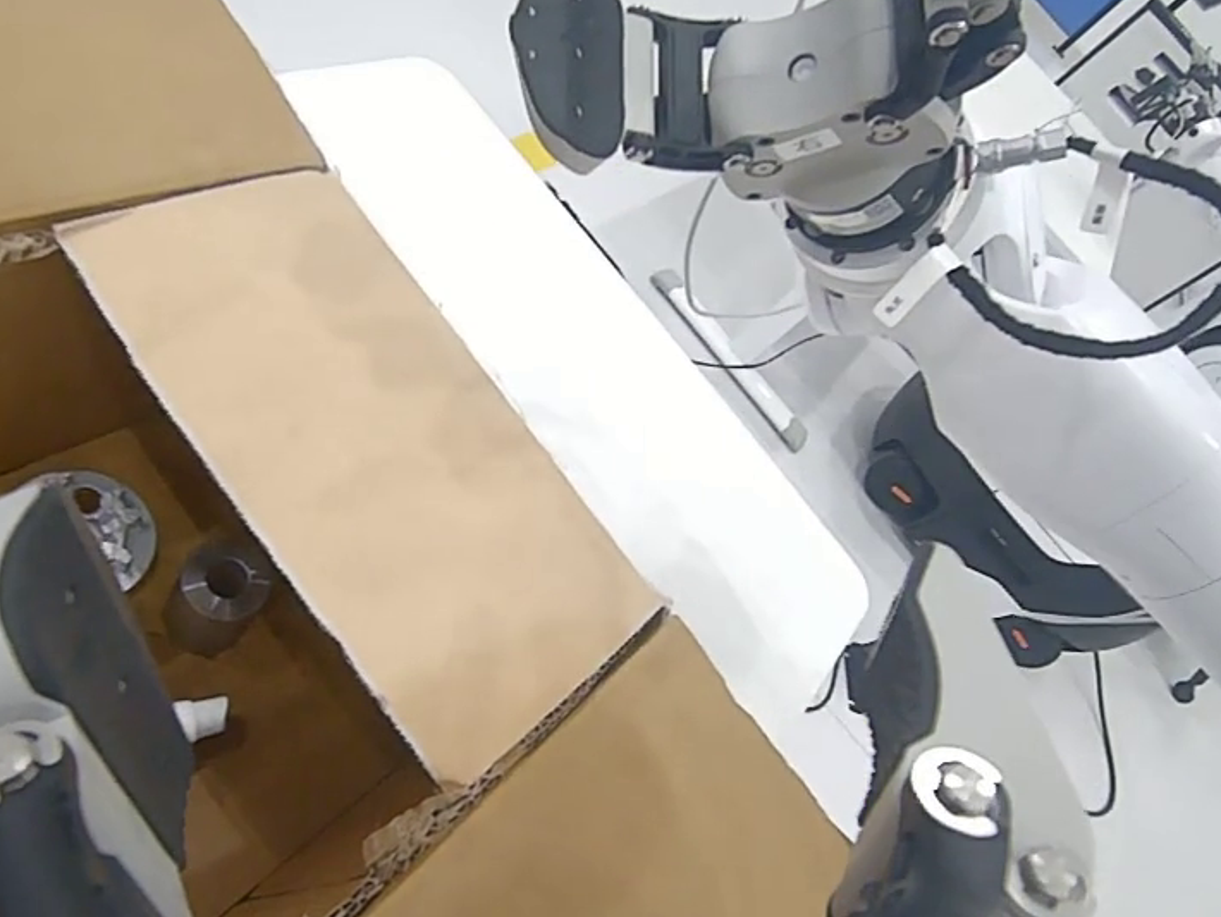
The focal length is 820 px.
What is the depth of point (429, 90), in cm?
67.0
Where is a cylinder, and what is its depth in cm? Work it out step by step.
Pixel: (222, 592)
Edges: (176, 582), (257, 613)
Span in the image = √((257 − 176)² + (613 − 582)²) = 87 px
Actual span ≈ 3.6 cm
Distance from the camera = focal length × actual span / span in the image = 820 × 3.6 / 87 = 33.9 cm
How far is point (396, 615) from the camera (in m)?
0.271
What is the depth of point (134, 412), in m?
0.401
